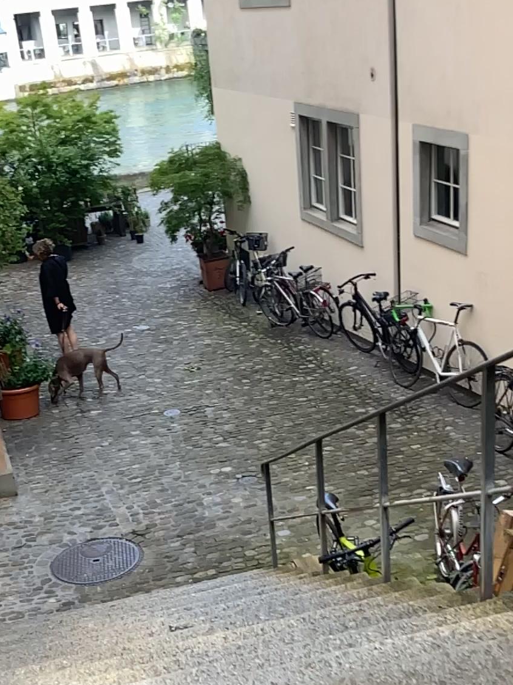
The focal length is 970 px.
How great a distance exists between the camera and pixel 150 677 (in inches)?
114

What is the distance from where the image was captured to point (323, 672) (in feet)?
7.60

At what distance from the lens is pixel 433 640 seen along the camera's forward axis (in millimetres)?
2550

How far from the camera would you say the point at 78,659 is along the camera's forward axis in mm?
3606

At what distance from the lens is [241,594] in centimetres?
423

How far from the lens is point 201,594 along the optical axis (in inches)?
173
